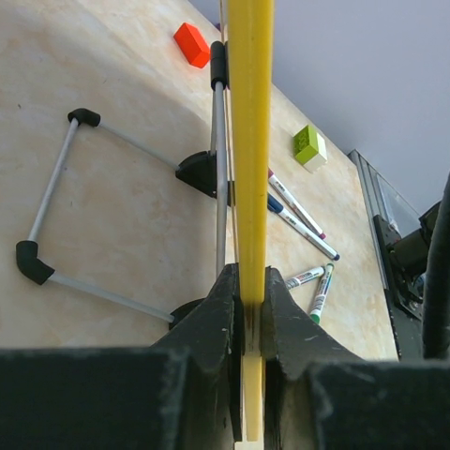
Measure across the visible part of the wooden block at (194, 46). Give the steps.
Real size ~ 5.7 cm
Edge pixels: (181, 26), (205, 64)
Size in pixels = sqrt((205 - 181)**2 + (64 - 26)**2) = 45 px
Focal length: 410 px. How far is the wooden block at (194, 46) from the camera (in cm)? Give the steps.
Distance from the camera = focal length * real size / size in pixels = 410 * 5.7 / 45 = 51.9 cm
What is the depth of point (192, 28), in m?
0.526
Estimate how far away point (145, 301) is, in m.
0.265
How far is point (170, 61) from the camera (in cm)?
47.8
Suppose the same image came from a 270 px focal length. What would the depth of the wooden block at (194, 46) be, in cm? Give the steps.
Distance from the camera = focal length * real size / size in pixels = 270 * 5.7 / 45 = 34.2 cm
